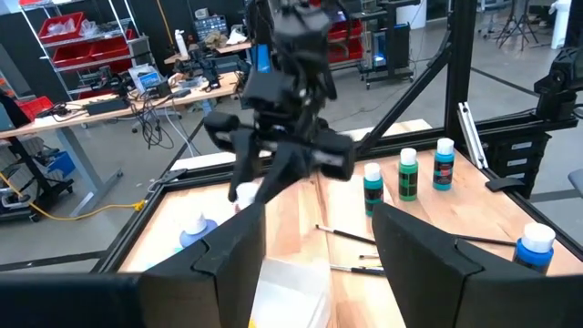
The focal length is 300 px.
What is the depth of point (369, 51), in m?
3.876
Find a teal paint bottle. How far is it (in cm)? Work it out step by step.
Location: (444, 154)
Edge pixels: (442, 190), (446, 138)
Apparent span = √((446 − 442)² + (190 − 138)²) = 52 px
Real span ≈ 10.2 cm
Depth = focal length × real span / apparent span = 300 × 10.2 / 52 = 58.8 cm
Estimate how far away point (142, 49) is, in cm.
366.4
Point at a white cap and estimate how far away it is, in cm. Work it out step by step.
Location: (537, 240)
Edge pixels: (534, 252), (541, 224)
Apparent span = √((541 − 534)² + (252 − 224)²) = 29 px
Real span ≈ 3.2 cm
Depth = focal length × real span / apparent span = 300 × 3.2 / 29 = 33.1 cm
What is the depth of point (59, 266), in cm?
188.0
